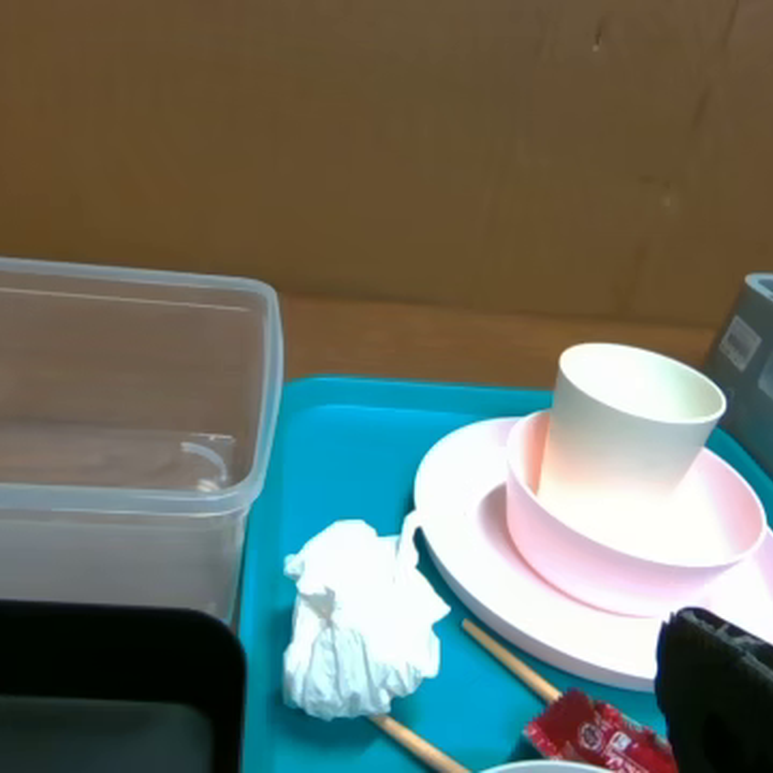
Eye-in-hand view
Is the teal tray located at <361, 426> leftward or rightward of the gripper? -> Right
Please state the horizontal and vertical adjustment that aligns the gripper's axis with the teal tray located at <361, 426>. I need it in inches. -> Right 0.8 inches, down 5.6 inches
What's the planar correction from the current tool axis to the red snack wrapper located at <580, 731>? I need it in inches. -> Right 3.4 inches, down 5.4 inches
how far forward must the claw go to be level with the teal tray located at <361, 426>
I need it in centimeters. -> Roughly 31.5 centimeters
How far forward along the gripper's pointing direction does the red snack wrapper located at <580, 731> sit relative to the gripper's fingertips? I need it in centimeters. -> Roughly 9.1 centimeters
